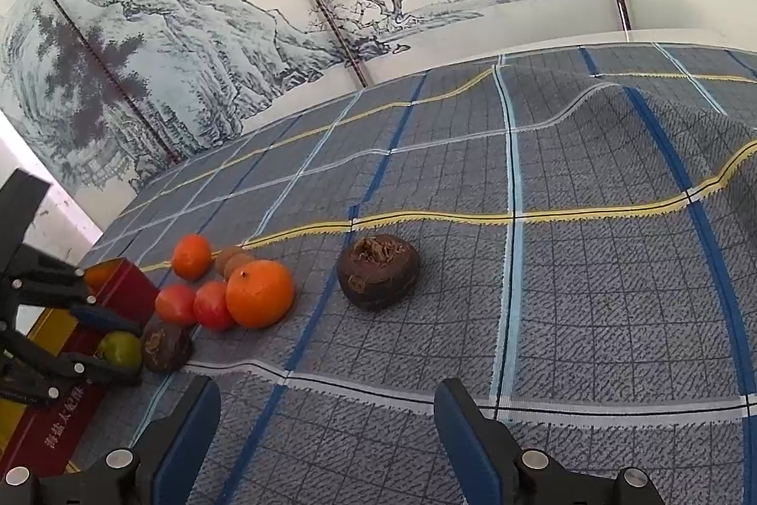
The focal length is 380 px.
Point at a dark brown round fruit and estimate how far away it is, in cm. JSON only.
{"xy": [379, 266], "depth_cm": 17.5}
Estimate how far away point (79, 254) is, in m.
1.120
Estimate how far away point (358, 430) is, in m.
0.144
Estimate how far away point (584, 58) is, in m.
0.276
